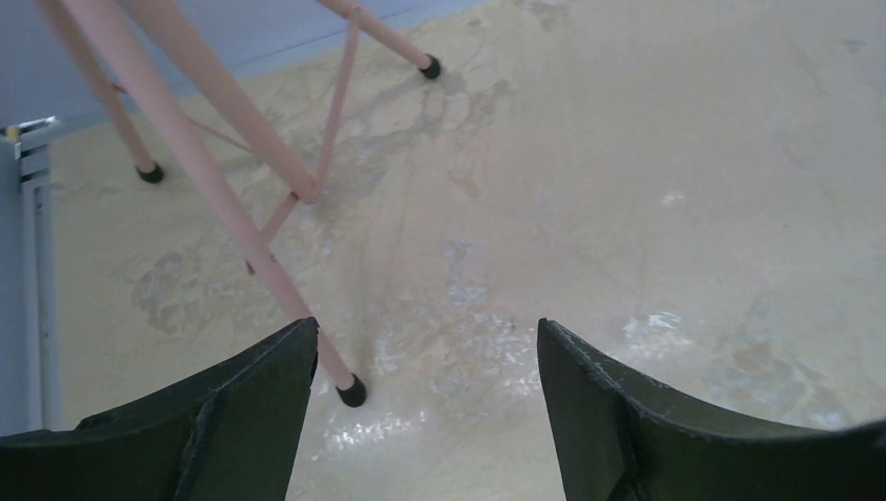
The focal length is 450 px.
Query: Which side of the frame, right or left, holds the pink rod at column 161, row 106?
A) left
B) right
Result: A) left
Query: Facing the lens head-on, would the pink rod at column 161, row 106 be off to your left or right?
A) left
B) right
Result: B) right
